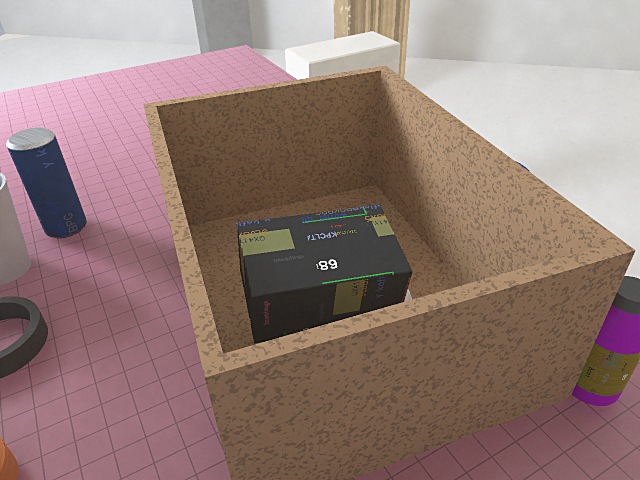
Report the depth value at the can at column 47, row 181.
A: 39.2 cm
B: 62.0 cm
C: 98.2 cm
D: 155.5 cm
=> B
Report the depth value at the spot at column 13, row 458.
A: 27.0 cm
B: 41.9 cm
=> B
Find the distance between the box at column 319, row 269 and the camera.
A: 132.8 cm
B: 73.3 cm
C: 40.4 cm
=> C
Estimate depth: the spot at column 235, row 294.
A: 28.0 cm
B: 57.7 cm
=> B
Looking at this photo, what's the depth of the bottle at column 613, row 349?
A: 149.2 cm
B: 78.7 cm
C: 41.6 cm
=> C
